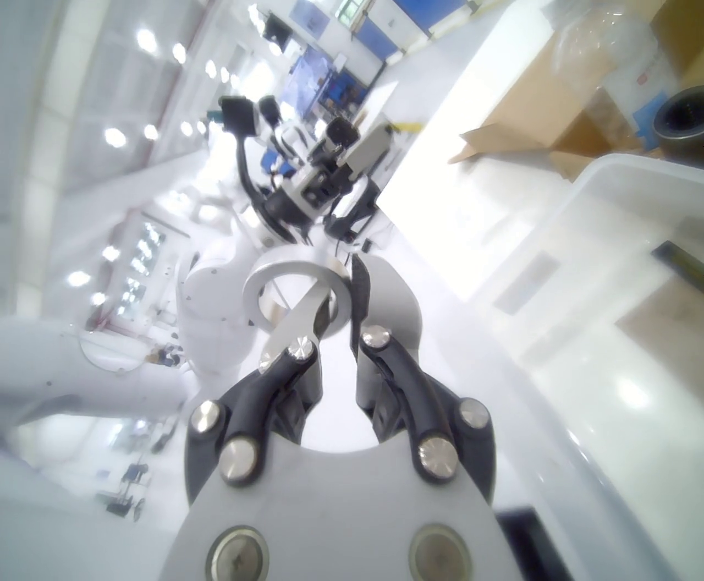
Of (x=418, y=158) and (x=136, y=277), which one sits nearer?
(x=418, y=158)

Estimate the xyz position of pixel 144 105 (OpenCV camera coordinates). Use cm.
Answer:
(-331.1, -293.3, 420.5)

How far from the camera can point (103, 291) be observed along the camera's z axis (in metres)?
4.629

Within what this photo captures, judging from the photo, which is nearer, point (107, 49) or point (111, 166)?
point (107, 49)

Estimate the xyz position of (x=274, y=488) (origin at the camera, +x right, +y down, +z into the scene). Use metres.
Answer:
(-0.014, 0.043, 0.054)

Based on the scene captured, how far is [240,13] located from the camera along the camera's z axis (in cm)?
419.6

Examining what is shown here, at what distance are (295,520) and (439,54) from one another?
432.3cm

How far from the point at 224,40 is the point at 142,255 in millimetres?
4039

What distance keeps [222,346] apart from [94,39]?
5116mm

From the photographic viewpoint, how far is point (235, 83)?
4623 millimetres

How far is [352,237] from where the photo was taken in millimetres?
2898

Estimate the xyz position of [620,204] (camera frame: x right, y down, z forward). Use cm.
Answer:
(21.9, -6.0, 19.2)

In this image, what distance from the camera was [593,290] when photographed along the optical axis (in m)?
0.230

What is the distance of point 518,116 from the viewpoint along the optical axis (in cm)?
37.4

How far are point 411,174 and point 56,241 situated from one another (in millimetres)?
5441

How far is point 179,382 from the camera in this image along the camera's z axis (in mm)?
434

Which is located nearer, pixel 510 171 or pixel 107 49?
pixel 510 171

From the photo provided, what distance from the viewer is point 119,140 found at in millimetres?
4072

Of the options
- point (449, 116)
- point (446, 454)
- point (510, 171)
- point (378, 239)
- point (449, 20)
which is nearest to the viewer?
point (446, 454)

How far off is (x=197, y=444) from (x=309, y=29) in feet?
20.443

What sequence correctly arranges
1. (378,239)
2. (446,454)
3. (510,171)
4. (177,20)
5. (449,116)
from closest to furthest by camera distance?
(446,454) → (510,171) → (449,116) → (378,239) → (177,20)

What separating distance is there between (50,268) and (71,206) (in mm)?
1018

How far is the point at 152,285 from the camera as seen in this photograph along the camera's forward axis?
4.901 m
